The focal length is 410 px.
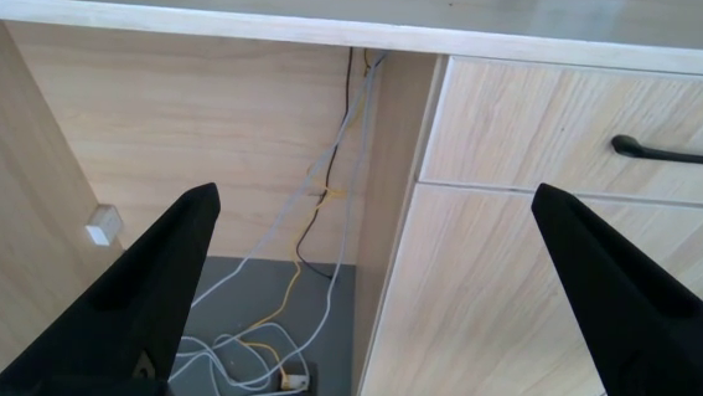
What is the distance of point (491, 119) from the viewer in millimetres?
316

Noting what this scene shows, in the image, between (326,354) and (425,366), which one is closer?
(425,366)

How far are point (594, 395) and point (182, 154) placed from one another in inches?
39.58

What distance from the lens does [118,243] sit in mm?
1270

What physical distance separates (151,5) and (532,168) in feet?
0.994

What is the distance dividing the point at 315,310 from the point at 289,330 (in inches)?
3.64

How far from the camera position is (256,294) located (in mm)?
1235

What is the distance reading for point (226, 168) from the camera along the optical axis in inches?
42.01

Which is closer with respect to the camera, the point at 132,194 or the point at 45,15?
the point at 45,15

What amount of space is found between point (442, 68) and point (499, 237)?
0.661 ft

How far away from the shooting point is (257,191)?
1.119 meters

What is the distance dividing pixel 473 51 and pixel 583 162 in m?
0.144

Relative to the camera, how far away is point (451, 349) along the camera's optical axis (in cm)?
61.7

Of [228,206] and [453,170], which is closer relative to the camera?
[453,170]

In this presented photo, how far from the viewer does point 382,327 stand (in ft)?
1.885

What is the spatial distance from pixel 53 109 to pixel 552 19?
106.7cm

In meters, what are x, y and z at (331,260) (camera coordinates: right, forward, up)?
(-0.058, 1.308, -0.199)

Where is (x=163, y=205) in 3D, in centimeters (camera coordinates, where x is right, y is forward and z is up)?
(-52.8, 118.2, -2.4)

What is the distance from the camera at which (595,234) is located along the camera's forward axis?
0.346ft

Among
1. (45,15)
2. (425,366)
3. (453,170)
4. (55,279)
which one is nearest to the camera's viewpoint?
(45,15)

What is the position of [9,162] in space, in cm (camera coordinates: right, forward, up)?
(-70.4, 87.0, 7.4)

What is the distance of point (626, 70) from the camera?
0.932 ft

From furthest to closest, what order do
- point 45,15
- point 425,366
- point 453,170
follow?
point 425,366 > point 453,170 > point 45,15
